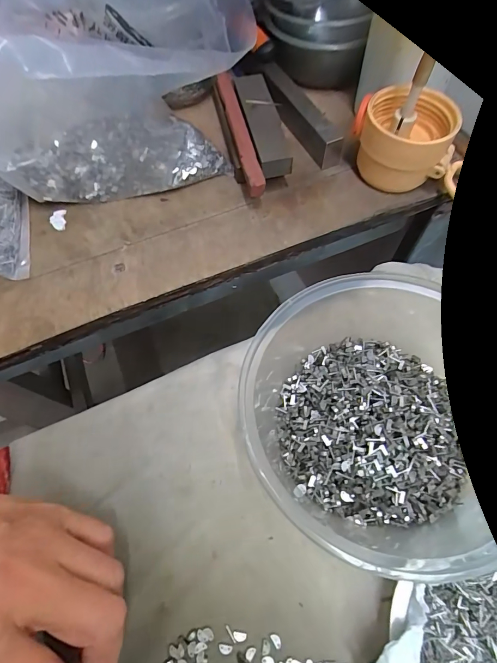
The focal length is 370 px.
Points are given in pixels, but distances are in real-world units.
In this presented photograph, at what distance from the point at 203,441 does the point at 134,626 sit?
9.8 cm

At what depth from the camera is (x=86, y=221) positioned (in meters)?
0.289

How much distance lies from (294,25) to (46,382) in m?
0.360

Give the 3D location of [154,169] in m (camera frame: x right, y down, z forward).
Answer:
(-0.075, -0.129, 0.295)

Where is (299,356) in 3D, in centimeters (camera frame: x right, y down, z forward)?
(3.2, 1.6, 23.6)

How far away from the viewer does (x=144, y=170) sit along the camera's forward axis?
0.297m

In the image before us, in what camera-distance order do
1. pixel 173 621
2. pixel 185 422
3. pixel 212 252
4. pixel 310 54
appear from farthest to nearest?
1. pixel 310 54
2. pixel 212 252
3. pixel 185 422
4. pixel 173 621

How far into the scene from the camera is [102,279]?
265mm

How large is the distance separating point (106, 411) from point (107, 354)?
0.247ft

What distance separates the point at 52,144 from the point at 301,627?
0.380 meters

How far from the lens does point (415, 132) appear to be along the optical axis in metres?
0.275

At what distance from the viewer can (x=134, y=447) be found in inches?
9.18

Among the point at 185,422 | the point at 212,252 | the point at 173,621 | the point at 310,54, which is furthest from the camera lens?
the point at 310,54

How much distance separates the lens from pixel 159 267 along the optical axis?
0.267m

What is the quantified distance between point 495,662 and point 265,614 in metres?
0.112

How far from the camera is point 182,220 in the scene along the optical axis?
286 mm

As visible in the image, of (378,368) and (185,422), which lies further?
(185,422)

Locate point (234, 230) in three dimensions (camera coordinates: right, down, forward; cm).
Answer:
(-1.0, -7.5, 27.7)

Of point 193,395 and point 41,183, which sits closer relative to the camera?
point 193,395

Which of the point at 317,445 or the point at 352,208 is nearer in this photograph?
the point at 317,445

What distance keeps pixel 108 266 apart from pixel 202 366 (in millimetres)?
100

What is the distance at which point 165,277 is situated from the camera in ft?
0.856

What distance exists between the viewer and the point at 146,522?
0.212 m
